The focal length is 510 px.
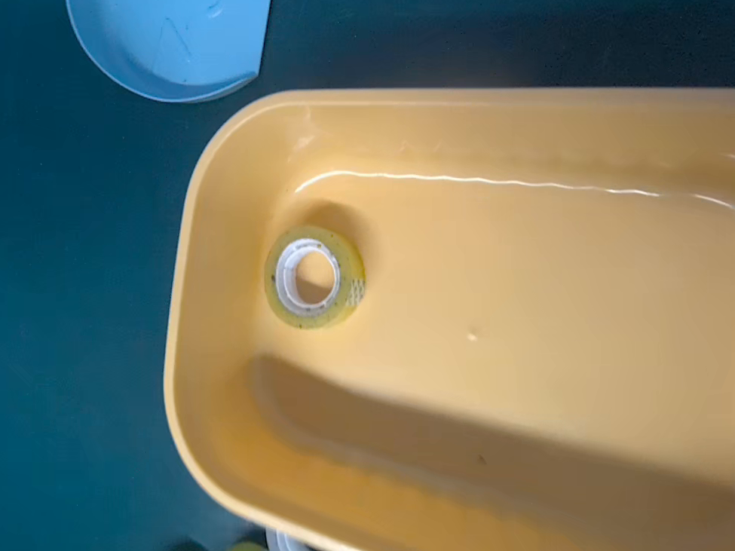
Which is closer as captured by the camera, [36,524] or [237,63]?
[237,63]

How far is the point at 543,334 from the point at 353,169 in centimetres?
10.9

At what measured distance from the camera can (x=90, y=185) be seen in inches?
12.13

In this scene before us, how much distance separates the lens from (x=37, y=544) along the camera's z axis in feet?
0.996

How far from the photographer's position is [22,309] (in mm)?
320

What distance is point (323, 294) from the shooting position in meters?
0.244

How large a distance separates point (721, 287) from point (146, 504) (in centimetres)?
29.9

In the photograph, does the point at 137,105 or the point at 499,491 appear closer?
the point at 499,491

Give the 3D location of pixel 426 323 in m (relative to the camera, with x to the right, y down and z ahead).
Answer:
(0.025, 0.022, 0.241)

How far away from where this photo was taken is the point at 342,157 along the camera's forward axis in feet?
0.800

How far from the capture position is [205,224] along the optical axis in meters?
0.213

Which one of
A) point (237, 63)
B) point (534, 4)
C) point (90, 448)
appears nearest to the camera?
point (534, 4)

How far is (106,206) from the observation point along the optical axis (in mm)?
304

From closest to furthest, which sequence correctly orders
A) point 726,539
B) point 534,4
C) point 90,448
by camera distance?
point 726,539, point 534,4, point 90,448

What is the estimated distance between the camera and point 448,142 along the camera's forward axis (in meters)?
0.226

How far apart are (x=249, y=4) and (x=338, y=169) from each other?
0.335ft

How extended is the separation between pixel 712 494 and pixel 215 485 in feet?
0.622

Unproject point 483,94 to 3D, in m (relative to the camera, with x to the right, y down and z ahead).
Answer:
(0.039, -0.058, 0.192)

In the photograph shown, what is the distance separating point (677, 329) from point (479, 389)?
0.076 m

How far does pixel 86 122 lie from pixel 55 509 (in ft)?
0.785

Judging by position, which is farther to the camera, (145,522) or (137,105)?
(137,105)

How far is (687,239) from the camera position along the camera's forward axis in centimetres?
21.5

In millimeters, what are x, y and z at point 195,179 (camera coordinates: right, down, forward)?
(-72, -37, 207)
